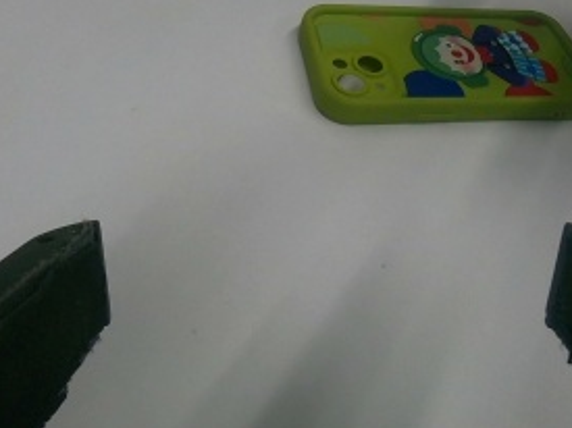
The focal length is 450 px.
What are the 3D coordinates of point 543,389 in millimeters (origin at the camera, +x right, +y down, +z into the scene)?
(86, 59, 150)

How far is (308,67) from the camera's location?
215 mm

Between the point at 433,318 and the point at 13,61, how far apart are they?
21.1cm

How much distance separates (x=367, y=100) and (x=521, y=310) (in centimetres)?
10.5

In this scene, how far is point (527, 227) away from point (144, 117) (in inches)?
6.60

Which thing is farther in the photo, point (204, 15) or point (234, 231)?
point (204, 15)

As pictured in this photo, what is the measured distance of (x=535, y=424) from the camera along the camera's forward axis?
0.471ft

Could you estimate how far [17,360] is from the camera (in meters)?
0.062

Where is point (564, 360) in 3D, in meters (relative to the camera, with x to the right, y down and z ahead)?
(0.097, 0.051, 0.157)

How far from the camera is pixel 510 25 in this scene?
0.803ft

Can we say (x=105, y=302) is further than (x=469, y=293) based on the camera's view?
No

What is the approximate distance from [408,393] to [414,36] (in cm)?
17.3

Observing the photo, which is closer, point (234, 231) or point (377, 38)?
point (234, 231)

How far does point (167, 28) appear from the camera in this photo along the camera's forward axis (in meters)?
0.227

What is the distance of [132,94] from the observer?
20.0cm

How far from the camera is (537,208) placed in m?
0.192

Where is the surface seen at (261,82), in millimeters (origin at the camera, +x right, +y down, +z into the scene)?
(-12, -63, 213)

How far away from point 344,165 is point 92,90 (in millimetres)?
116

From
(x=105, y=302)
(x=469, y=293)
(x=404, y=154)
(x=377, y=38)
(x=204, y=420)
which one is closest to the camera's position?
(x=105, y=302)

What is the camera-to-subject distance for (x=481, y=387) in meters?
0.148

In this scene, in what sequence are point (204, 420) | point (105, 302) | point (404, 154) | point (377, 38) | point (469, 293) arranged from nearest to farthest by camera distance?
point (105, 302)
point (204, 420)
point (469, 293)
point (404, 154)
point (377, 38)

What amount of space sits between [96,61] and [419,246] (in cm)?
16.7

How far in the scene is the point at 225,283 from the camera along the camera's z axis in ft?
0.513
